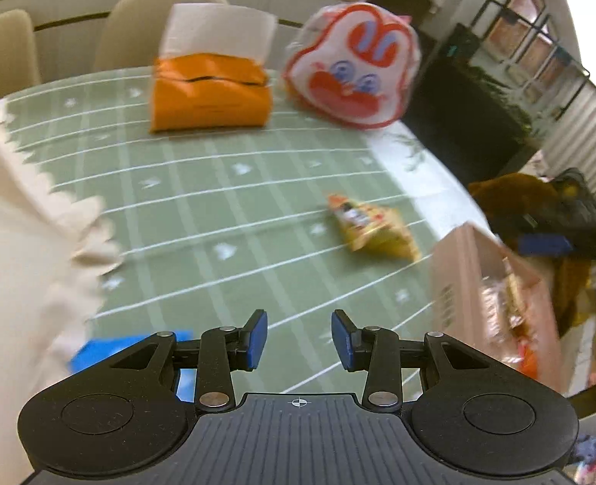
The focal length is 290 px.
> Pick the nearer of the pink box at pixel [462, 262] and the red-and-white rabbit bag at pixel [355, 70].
The pink box
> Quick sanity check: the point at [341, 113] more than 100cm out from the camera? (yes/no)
No
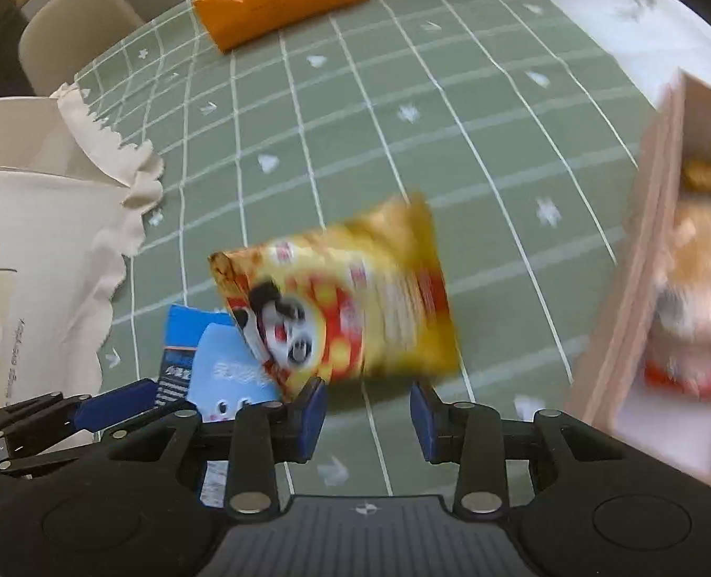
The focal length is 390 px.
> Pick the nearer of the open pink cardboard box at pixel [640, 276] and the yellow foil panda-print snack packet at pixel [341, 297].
The open pink cardboard box
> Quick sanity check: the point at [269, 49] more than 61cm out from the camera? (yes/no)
No
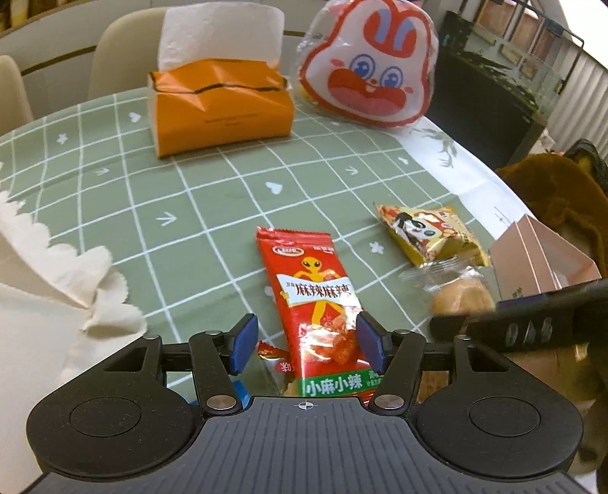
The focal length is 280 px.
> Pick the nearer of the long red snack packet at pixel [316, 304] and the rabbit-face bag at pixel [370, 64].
The long red snack packet
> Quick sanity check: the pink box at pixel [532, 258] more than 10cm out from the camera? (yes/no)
Yes
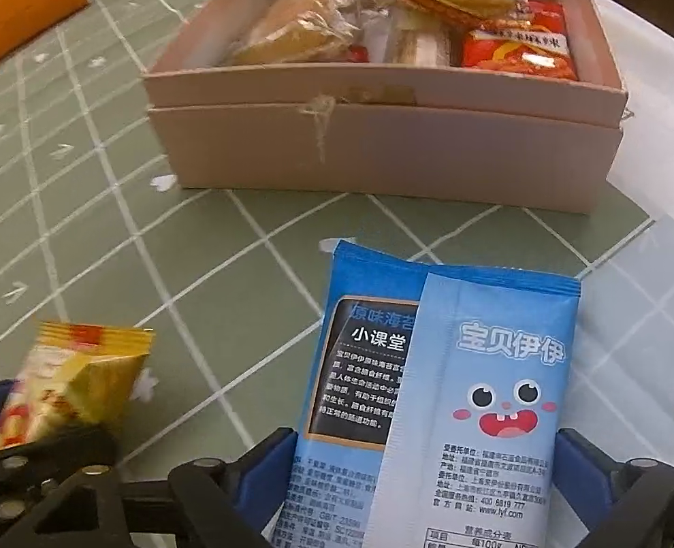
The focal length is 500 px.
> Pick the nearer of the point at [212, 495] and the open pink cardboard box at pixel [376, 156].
The point at [212, 495]
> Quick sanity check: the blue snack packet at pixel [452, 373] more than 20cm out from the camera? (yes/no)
No
